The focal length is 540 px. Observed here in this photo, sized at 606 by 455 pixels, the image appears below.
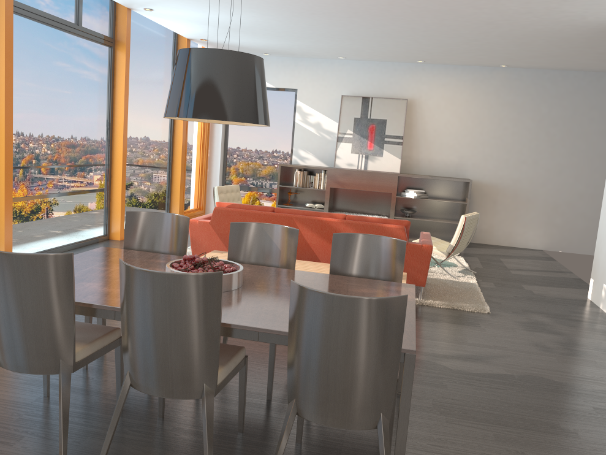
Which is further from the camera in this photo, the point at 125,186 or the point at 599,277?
the point at 125,186

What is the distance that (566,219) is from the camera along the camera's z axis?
31.6 ft

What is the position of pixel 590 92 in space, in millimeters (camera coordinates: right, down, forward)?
(4925, -2316, 9280)

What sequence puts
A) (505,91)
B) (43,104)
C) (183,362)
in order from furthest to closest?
1. (505,91)
2. (43,104)
3. (183,362)

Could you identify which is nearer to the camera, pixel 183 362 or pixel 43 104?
pixel 183 362

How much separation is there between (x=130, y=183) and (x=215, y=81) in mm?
5936

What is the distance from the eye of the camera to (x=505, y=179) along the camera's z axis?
9.74 meters

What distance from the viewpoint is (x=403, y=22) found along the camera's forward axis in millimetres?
6845

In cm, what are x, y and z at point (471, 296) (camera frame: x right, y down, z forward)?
(184, 75, 594)

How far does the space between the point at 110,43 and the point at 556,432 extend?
675cm

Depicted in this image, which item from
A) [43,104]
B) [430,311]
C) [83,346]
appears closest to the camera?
[83,346]

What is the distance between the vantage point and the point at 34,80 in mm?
5903

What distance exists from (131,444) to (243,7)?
18.1 ft

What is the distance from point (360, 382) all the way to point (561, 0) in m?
4.94

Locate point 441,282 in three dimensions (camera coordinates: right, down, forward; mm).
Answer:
(1643, 650, 6450)

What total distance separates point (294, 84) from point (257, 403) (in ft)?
26.3

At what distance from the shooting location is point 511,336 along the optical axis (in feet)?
15.7

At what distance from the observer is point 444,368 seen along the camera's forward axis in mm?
3938

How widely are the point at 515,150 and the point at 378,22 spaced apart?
4.11 m

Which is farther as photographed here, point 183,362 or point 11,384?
point 11,384

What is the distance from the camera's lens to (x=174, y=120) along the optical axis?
9.32m

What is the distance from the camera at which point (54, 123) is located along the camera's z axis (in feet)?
20.7

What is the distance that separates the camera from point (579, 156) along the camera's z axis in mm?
9452
